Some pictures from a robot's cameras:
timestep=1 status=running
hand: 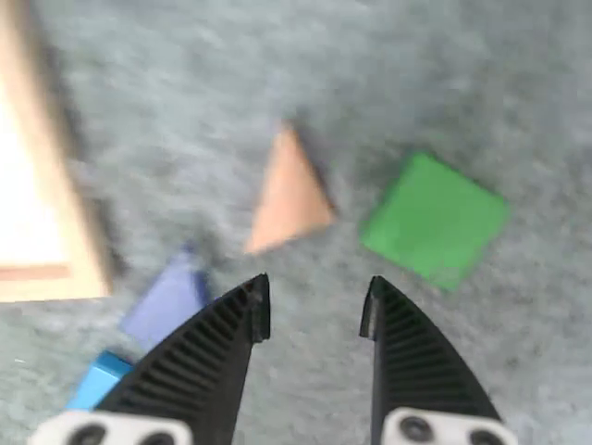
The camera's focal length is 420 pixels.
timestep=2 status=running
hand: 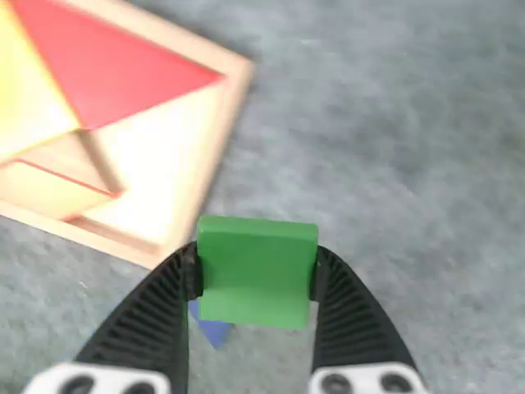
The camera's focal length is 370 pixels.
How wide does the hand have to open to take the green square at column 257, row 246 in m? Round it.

About 0.03 m

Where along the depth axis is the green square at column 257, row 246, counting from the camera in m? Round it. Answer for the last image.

About 0.12 m

